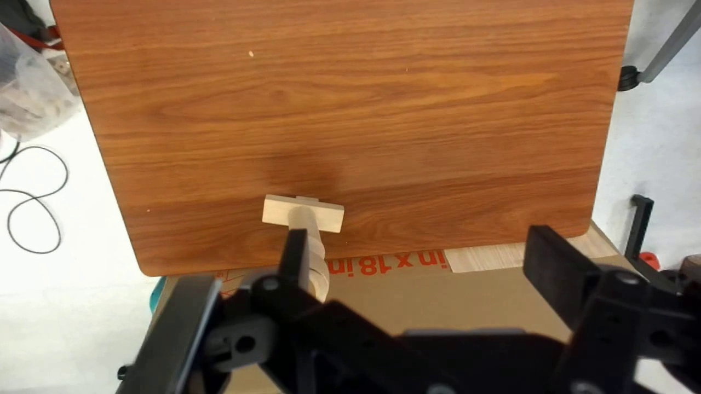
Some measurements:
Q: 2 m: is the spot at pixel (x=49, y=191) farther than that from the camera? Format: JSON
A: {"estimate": false}
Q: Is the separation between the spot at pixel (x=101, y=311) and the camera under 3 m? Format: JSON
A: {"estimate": true}
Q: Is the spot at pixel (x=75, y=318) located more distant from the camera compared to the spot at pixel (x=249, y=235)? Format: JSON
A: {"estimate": true}
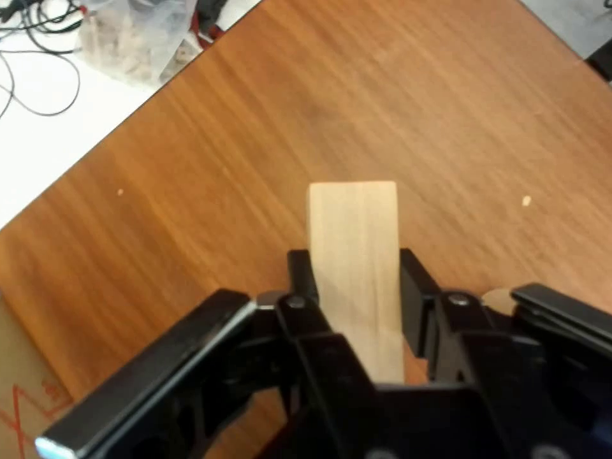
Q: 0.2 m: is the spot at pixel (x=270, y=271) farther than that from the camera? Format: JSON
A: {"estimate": true}
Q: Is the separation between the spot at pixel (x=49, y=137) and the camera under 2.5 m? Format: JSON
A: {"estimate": true}
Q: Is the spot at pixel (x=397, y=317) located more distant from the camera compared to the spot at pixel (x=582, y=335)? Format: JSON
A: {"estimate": true}
